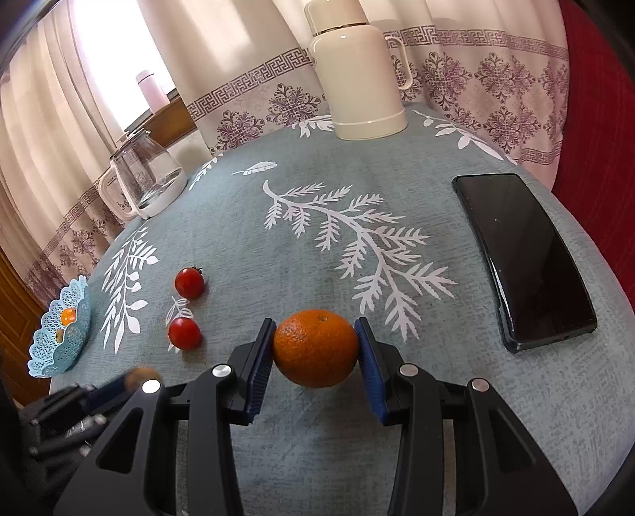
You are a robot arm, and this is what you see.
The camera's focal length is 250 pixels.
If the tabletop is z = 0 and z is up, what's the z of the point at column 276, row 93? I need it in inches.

3.4 inches

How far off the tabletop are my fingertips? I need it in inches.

0.7 inches

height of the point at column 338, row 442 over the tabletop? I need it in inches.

0.0 inches

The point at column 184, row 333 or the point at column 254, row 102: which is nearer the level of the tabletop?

the point at column 184, row 333

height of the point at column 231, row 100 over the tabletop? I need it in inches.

4.7 inches

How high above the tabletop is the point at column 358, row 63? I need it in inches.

4.5 inches

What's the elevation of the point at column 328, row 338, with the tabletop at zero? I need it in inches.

1.6 inches

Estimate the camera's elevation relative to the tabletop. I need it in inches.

5.2 inches

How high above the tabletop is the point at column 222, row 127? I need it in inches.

2.5 inches

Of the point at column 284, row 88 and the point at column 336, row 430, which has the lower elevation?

the point at column 336, row 430

